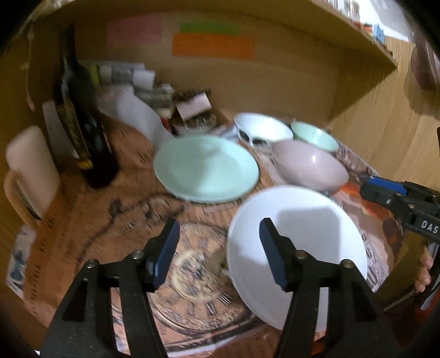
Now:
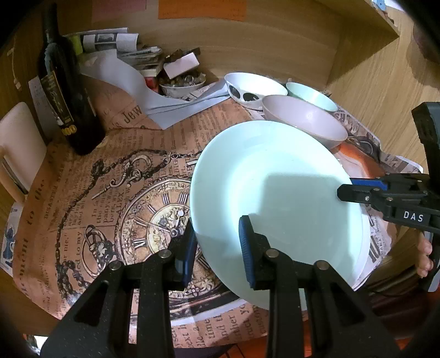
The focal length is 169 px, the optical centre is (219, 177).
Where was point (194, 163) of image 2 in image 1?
[210, 210]
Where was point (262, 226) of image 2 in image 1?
hidden
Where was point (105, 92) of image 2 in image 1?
[121, 130]
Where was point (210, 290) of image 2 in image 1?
[229, 322]
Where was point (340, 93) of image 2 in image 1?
[341, 129]
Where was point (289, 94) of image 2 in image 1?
[294, 137]
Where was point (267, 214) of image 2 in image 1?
hidden
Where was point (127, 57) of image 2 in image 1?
[143, 96]
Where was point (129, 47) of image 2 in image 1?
[145, 86]
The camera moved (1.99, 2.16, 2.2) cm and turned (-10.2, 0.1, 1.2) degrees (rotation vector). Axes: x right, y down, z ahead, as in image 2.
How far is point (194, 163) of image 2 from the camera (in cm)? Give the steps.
Match in image 1: (210, 210)
Lens distortion: small
Corrected for the turn = (210, 210) rotated by (10.2, -0.1, -1.2) degrees = (210, 180)
Disparity in y = 180 - 163 = 17 px
Pixels from centre = 180 - 177 = 3 px
Depth = (focal length * move down - pixels from centre * move ahead) / disparity = (169 * 2.16 - 3 * 2.2) / 17 = (365.04 - 6.6) / 17 = 358.44 / 17 = 21.1 cm
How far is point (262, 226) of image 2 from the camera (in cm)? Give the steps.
Match in image 1: hidden, so can't triangulate
Depth ≈ 13.3 cm
